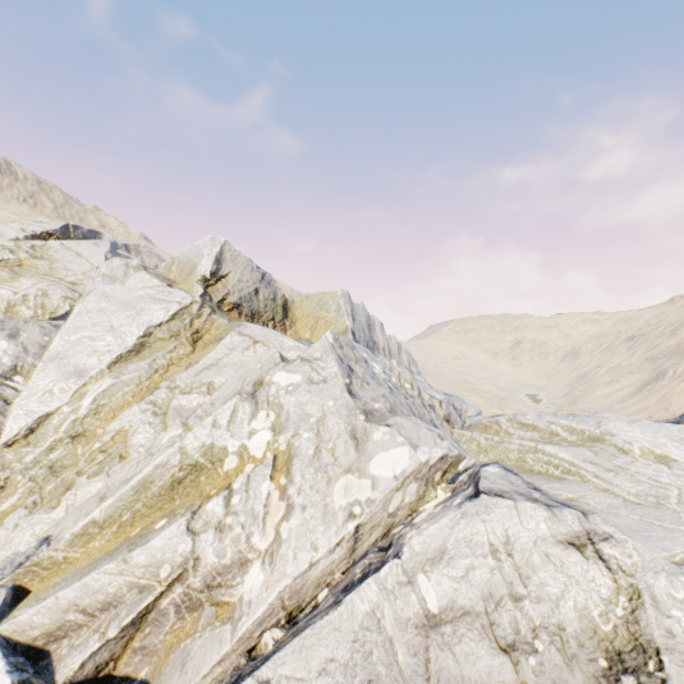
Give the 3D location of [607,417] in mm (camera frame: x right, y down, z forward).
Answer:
(9341, 2640, 14489)

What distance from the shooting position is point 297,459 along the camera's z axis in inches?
296

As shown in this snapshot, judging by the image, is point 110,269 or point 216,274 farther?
point 110,269

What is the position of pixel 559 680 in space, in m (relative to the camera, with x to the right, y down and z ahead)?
(2.43, 3.79, 4.71)

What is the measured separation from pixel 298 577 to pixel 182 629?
2532 millimetres

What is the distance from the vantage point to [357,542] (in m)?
6.88

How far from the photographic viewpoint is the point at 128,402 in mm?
13661

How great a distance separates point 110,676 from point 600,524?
795 cm

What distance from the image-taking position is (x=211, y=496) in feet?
25.4

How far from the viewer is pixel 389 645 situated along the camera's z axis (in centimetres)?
536

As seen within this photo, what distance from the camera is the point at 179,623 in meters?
6.86

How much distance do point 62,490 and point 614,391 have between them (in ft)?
288

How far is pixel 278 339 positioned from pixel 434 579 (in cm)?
1024

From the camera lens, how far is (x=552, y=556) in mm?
5493

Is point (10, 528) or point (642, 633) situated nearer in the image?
point (642, 633)

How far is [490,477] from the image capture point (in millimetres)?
6889

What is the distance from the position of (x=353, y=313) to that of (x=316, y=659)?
639 inches

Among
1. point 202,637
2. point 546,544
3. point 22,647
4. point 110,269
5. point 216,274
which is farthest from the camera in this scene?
point 110,269

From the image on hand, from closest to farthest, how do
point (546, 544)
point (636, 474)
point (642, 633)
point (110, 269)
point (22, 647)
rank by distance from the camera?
point (642, 633)
point (546, 544)
point (22, 647)
point (636, 474)
point (110, 269)

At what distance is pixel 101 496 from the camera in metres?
10.7

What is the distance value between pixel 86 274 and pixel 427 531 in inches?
827

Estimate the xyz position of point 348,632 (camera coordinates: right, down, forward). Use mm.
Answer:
(82, 3824, 5517)

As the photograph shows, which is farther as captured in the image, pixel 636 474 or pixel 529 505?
pixel 636 474
